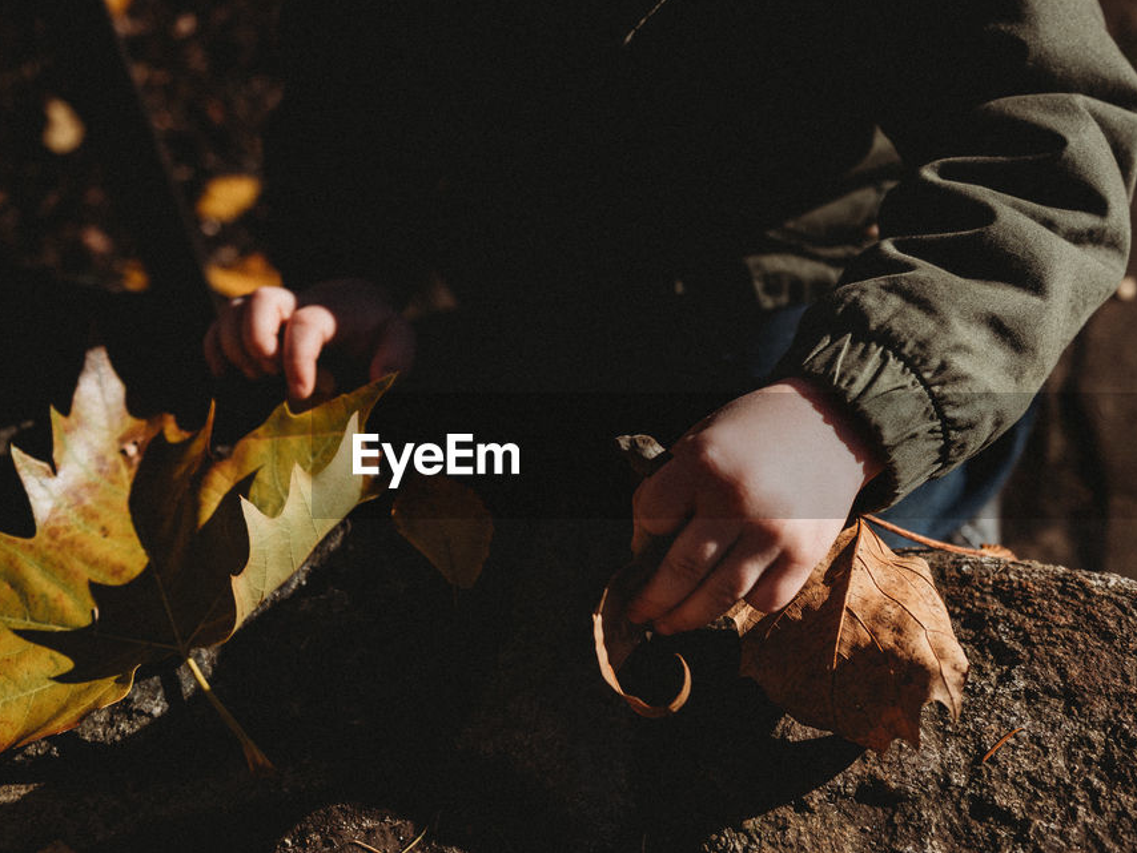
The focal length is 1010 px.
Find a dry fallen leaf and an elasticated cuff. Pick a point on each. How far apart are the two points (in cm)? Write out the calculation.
Dry fallen leaf: pixel (115, 559), depth ≈ 43.7 cm
Elasticated cuff: pixel (878, 410), depth ≈ 40.4 cm
Offset in the image plane ≈ 32.6 cm
Depth offset = 43.7 - 40.4 = 3.3 cm
Distance = √(offset in the image plane² + depth offset²) = √(32.6² + 3.3²) = 32.8 cm
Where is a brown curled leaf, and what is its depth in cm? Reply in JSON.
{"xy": [858, 646], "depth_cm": 39.1}
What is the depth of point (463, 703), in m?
0.439
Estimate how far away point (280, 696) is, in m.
0.437
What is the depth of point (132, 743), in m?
0.430
